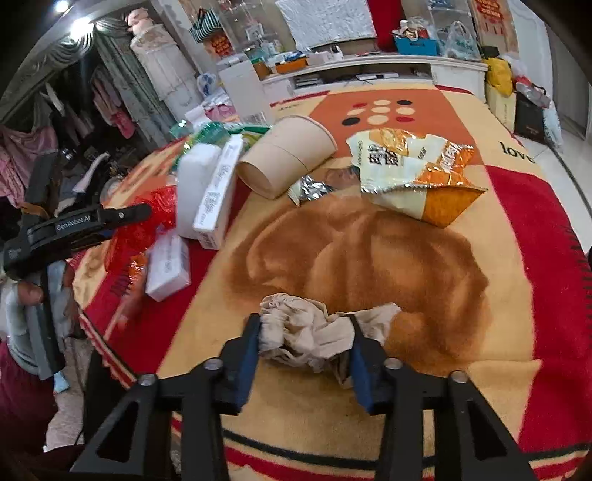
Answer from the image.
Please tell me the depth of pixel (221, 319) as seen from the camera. I'd estimate 0.163 meters.
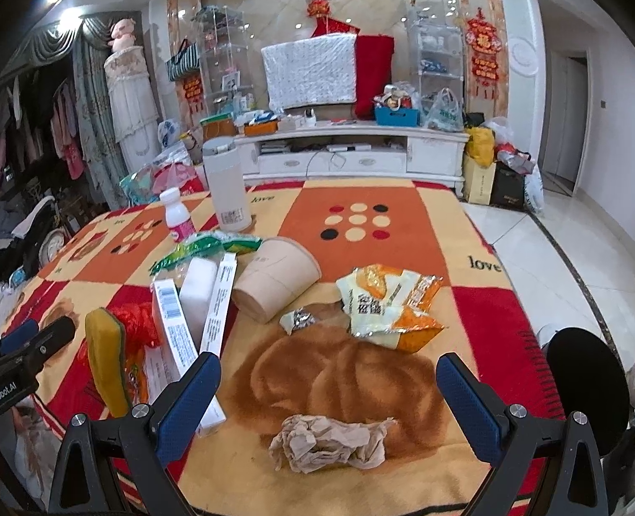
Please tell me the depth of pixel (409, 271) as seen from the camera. I'd estimate 0.268 meters.
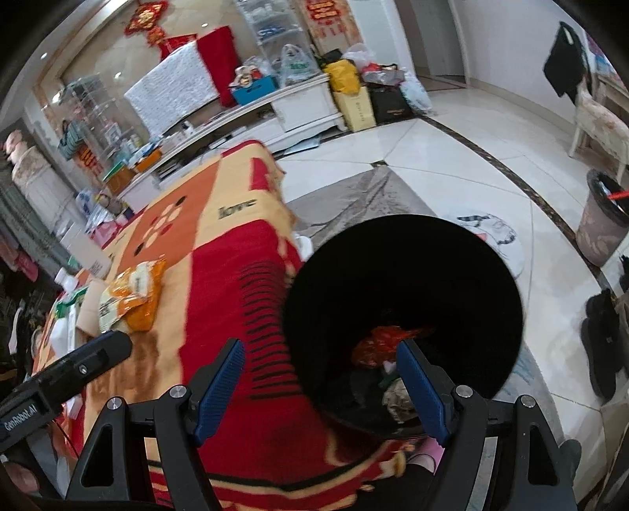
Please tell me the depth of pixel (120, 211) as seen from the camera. I'd estimate 1.693 meters.
